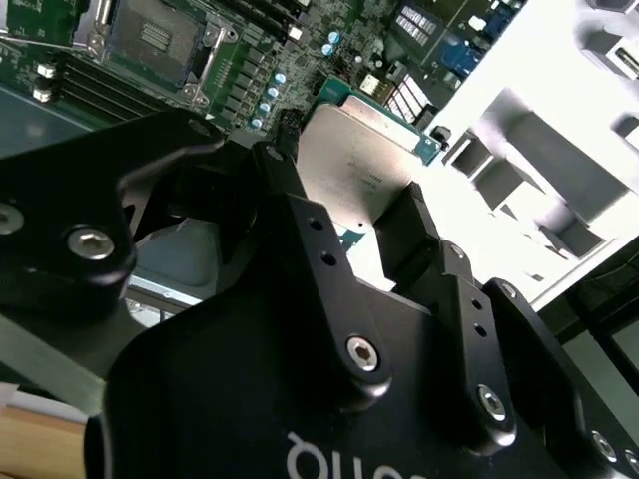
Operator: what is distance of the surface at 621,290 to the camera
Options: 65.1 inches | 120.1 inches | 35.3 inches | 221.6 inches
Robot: 65.1 inches
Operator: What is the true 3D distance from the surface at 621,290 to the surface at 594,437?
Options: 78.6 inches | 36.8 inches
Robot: 78.6 inches
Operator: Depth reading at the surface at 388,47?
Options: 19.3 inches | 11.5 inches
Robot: 11.5 inches
